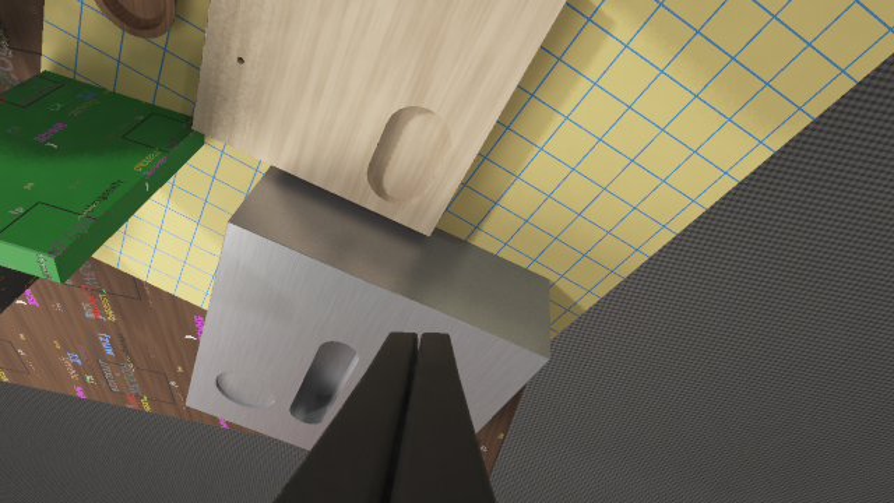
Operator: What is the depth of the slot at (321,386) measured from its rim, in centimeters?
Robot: 3
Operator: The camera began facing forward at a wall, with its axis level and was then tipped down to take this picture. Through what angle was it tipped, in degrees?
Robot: 50
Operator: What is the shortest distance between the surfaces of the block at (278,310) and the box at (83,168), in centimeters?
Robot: 5
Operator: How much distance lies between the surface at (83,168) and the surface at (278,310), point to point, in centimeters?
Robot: 13
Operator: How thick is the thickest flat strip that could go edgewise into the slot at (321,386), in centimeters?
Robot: 3
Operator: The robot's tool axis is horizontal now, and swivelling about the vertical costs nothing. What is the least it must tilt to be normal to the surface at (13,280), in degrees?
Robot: 0
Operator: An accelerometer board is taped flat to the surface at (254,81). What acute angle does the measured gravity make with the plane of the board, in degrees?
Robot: 90
